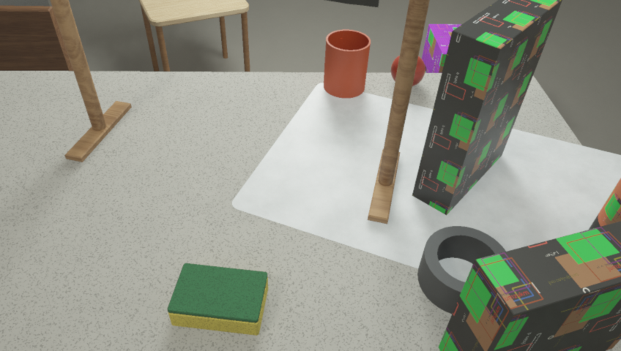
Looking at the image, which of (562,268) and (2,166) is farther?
(2,166)

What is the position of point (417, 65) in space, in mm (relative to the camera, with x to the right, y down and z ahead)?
(207, -212, 963)

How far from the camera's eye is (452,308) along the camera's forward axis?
0.617 m

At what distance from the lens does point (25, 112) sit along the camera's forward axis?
90.0 centimetres

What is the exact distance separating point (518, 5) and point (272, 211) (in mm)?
436

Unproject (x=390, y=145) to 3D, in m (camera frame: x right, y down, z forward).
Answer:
(0.115, -0.043, 0.719)

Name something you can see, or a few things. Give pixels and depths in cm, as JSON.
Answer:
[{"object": "box", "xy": [480, 96], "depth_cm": 60.7}, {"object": "mug", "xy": [346, 63], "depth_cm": 91.6}, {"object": "sponge", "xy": [219, 299], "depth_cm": 58.9}]

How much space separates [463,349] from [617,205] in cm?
30.5

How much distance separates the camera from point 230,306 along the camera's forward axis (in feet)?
1.910

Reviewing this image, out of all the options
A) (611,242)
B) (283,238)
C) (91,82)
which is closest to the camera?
(611,242)

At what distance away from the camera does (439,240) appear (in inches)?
25.53

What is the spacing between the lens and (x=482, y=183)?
803 mm

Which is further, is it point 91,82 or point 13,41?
point 13,41

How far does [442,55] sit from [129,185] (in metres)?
1.650

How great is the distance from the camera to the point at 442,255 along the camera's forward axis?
68.0cm

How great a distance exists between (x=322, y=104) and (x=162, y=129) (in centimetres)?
29.7

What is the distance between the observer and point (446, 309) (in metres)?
0.624

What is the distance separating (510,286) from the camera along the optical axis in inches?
17.87
